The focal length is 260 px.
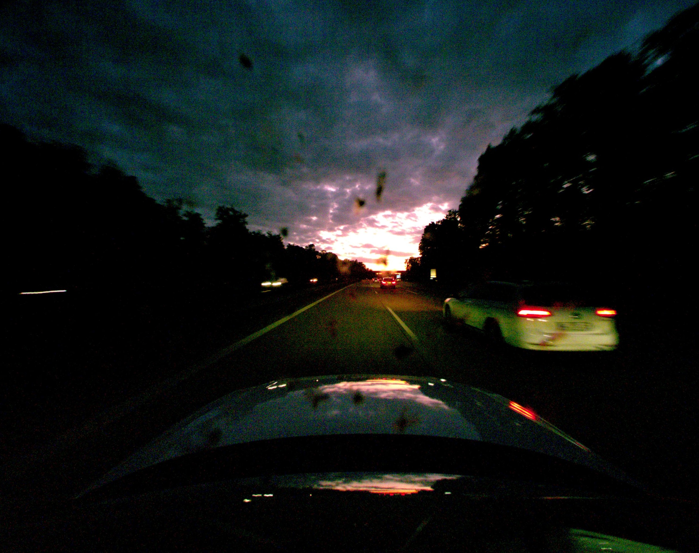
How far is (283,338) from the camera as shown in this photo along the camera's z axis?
6.52m

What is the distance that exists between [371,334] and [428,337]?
142 cm

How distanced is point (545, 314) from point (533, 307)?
0.33 metres

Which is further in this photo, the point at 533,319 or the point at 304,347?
the point at 304,347

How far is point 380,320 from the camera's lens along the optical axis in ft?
29.3

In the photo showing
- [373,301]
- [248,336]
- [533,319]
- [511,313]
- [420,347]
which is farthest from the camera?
[373,301]

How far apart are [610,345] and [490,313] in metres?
2.22

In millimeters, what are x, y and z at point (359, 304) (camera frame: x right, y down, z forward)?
(277, 1601, 14116)

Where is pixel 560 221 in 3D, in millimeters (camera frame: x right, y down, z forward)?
(36625, -9445, 46550)

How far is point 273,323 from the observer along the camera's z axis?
8.63 meters

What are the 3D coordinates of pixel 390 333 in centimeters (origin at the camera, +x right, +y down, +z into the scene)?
(98, 154, 704)

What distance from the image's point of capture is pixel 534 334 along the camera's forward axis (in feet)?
13.2

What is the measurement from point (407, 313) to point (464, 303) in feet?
12.7

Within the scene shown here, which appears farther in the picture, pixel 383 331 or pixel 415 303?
pixel 415 303

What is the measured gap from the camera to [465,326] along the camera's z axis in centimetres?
685

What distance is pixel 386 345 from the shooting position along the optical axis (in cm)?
573

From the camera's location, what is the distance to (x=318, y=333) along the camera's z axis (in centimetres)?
698

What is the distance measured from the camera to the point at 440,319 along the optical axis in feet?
30.2

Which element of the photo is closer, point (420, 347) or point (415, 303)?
point (420, 347)

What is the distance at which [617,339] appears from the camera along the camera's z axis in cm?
321

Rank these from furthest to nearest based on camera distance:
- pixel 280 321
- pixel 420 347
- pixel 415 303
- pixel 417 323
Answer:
pixel 415 303, pixel 280 321, pixel 417 323, pixel 420 347

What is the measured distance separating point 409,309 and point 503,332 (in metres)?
7.16

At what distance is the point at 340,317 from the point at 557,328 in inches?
280
